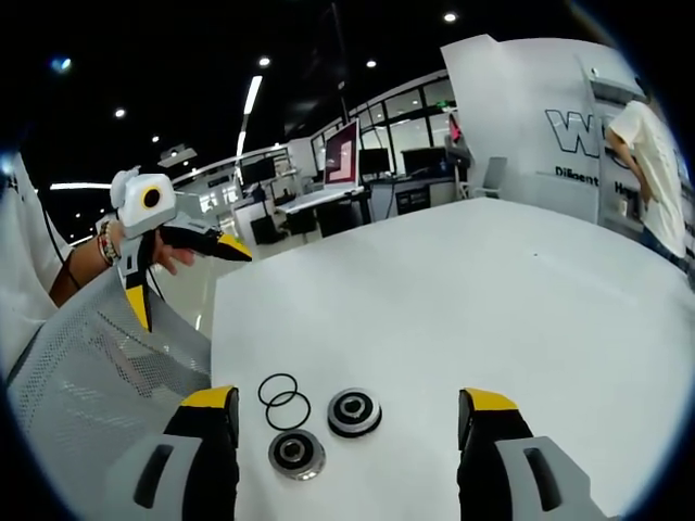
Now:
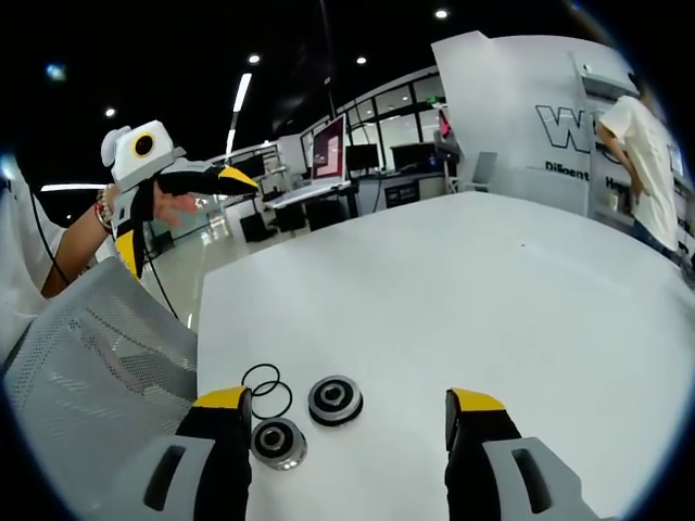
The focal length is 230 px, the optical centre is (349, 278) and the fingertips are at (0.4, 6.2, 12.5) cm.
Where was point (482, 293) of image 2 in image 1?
[495, 303]
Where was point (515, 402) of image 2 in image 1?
[525, 405]
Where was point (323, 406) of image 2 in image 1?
[342, 418]
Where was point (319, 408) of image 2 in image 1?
[339, 420]
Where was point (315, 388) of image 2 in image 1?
[334, 400]
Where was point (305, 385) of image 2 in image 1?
[324, 397]
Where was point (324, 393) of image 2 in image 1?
[343, 405]
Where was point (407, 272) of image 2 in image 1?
[422, 282]
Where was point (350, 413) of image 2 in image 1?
[369, 426]
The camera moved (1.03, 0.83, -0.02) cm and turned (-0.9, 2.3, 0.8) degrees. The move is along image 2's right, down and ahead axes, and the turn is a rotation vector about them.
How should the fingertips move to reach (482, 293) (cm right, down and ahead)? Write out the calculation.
Match in image 1: (495, 303)
Lens distortion: too large to triangulate
Depth ≈ 26.9 cm
Right of the camera ≈ 17.8 cm
Down from the camera ≈ 2.0 cm
From the fingertips = (right, down, depth) - fingertips = (17.8, 2.0, 26.9) - (0.4, 6.2, 12.5) = (17.4, -4.2, 14.4) cm
Between the fingers? no
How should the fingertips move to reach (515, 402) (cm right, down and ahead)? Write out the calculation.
Match in image 1: (525, 405)
Lens distortion: too large to triangulate
Depth ≈ 13.2 cm
Right of the camera ≈ 13.7 cm
Down from the camera ≈ 10.2 cm
From the fingertips = (right, down, depth) - fingertips = (13.7, 10.2, 13.2) - (0.4, 6.2, 12.5) = (13.3, 4.0, 0.7) cm
Between the fingers? no
